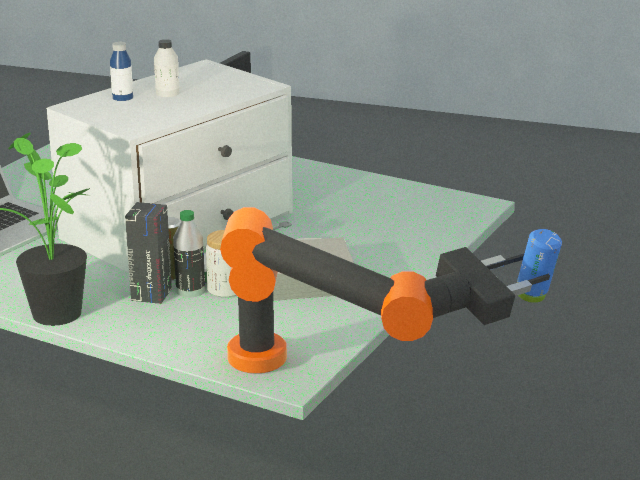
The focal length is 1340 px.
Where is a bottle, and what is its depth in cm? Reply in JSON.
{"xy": [121, 73], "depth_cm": 301.3}
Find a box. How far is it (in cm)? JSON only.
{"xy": [148, 252], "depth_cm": 279.9}
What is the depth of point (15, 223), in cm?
318.9
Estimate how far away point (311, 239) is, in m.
3.122
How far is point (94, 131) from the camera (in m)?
2.898
